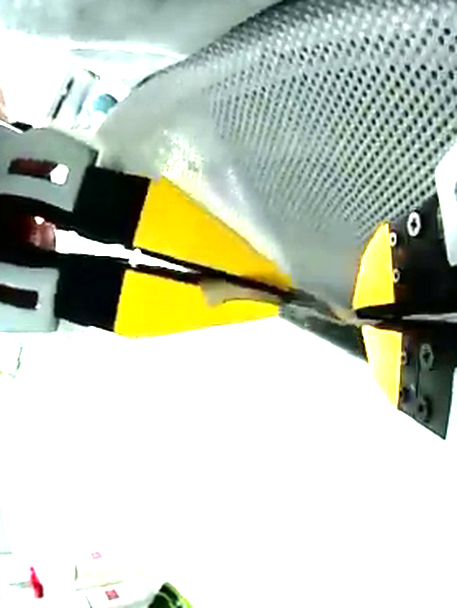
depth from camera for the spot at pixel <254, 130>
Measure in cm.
About 16.2 cm.
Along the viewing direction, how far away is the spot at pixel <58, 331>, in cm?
I'd estimate 10.6 cm.
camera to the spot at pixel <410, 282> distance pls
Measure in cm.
The camera is 7.8 cm from the spot at pixel <410, 282>.
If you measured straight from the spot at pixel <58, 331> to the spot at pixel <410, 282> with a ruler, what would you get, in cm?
Just about 10.7 cm.
